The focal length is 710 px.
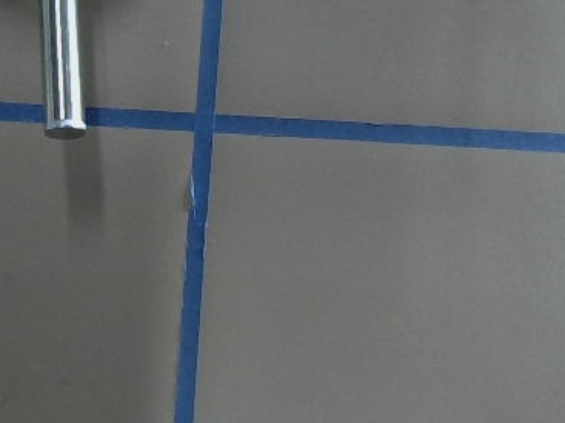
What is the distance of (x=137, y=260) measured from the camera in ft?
1.197

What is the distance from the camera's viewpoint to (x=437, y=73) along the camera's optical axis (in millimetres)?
378

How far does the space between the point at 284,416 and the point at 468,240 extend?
0.428 ft

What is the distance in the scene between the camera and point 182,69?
1.221 ft

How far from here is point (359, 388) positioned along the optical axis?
365mm

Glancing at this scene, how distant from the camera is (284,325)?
36.6 centimetres

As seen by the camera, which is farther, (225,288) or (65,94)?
(225,288)

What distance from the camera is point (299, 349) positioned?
0.365m

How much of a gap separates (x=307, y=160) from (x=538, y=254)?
12.8 centimetres

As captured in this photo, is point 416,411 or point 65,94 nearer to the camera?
point 65,94

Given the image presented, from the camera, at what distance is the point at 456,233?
373 mm

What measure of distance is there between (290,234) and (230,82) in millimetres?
86

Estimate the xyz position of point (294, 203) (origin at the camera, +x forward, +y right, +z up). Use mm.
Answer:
(370, 6, 4)

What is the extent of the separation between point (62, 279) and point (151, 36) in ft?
0.446

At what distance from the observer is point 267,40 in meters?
0.375

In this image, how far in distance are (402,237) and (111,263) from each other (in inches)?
5.94

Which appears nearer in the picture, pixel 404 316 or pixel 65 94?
pixel 65 94

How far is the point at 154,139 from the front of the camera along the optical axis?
36.9 centimetres

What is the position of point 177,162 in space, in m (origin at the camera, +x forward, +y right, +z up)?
(0.369, -0.055, 0.026)

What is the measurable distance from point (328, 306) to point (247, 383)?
0.057 meters

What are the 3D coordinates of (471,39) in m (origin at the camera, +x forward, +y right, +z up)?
(0.380, 0.100, 0.091)
